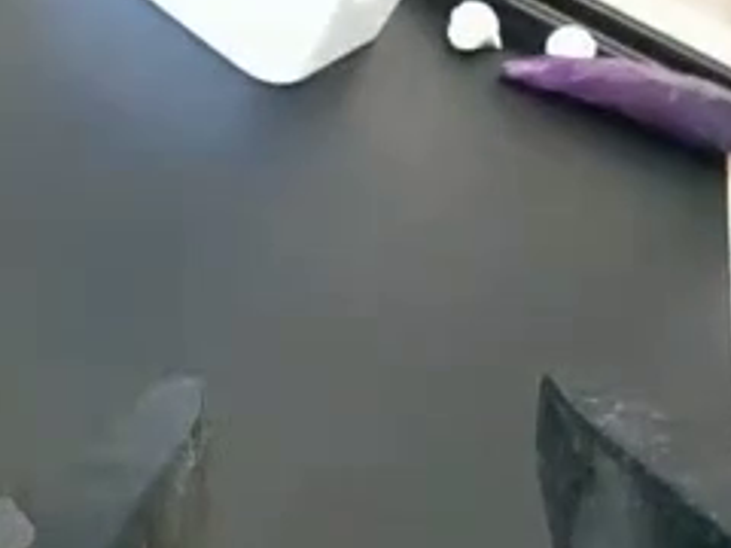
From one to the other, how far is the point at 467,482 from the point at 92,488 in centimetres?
34.0

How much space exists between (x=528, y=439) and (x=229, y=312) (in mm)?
140

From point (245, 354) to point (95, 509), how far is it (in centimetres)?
33.1

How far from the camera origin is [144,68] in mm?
500

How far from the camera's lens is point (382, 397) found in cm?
41.6

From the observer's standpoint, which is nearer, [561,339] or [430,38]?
[561,339]

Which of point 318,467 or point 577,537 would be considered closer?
point 577,537

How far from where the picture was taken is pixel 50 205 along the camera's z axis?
41.2 cm

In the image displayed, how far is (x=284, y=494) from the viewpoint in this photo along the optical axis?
36.4cm

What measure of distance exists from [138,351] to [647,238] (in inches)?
12.73

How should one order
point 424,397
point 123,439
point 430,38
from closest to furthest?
point 123,439 < point 424,397 < point 430,38

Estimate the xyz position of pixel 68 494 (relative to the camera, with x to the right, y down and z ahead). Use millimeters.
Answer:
(-23, 17, 75)

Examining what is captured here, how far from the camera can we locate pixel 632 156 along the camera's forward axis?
0.636 meters

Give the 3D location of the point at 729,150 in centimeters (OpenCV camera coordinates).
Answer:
(24.5, -8.4, 68.6)

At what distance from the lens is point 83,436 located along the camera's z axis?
34.6cm

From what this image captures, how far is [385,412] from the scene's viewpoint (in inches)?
16.19

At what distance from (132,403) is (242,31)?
0.243m

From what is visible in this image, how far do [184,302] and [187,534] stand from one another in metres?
0.320

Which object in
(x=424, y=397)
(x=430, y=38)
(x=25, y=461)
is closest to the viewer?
(x=25, y=461)

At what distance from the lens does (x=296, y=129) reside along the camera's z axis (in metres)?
0.518

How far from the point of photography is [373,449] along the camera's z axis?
396 mm

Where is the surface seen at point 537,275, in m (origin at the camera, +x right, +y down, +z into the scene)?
(0.087, 0.001, 0.517)

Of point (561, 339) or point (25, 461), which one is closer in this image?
point (25, 461)
